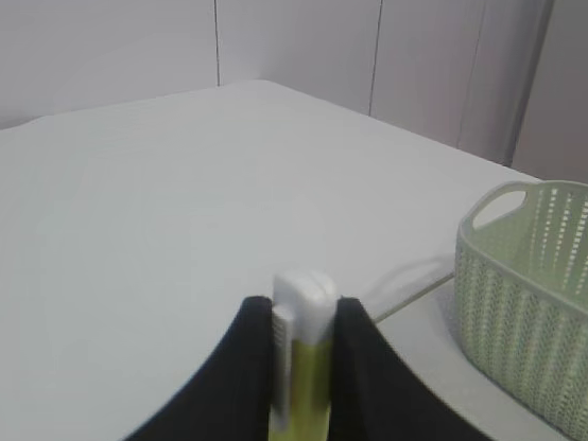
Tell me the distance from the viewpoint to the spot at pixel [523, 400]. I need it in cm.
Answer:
31.8
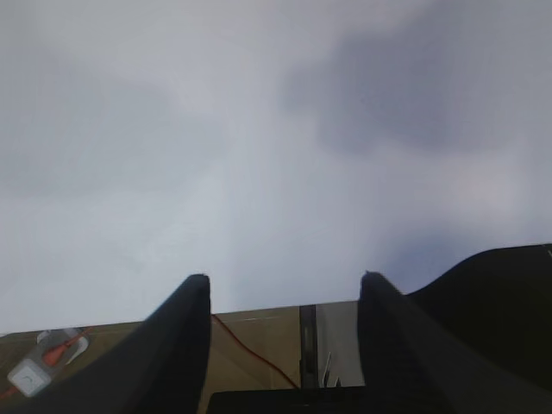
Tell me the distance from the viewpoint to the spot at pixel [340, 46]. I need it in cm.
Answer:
22.7
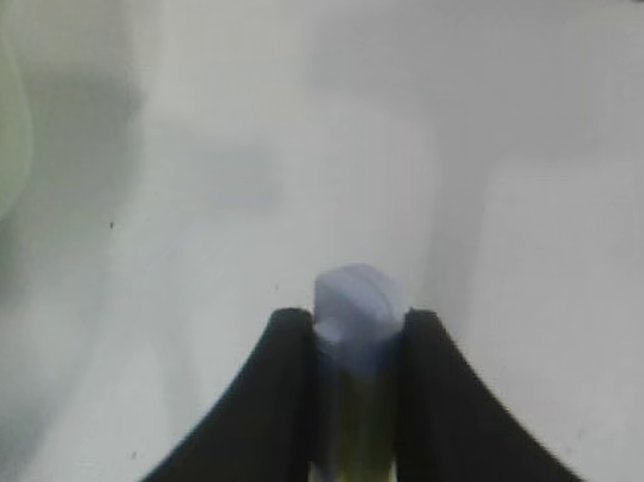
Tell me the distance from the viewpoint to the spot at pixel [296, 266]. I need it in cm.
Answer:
23.0
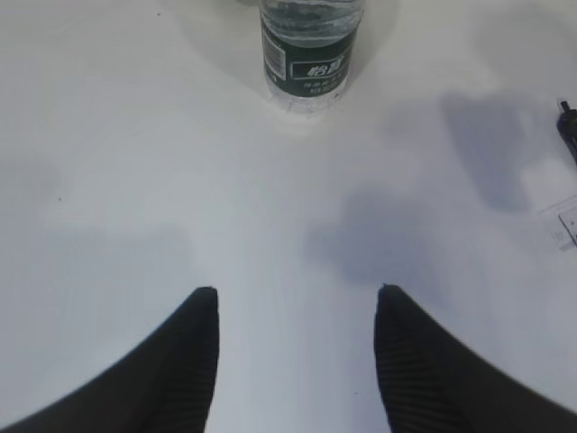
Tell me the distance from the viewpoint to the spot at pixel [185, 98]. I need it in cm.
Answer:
33.4
